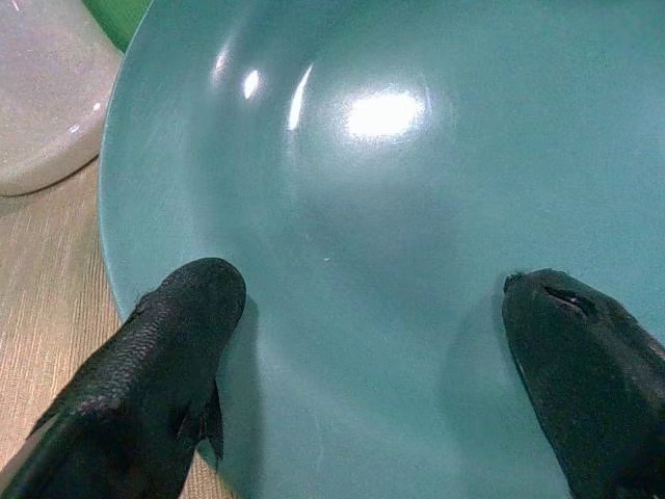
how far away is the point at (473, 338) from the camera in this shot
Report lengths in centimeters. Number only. 10
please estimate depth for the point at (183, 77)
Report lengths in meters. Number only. 0.13
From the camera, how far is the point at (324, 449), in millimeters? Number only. 85
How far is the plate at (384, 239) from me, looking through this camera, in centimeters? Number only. 11
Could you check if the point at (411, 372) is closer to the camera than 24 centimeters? Yes.
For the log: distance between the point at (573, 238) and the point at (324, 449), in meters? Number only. 0.08
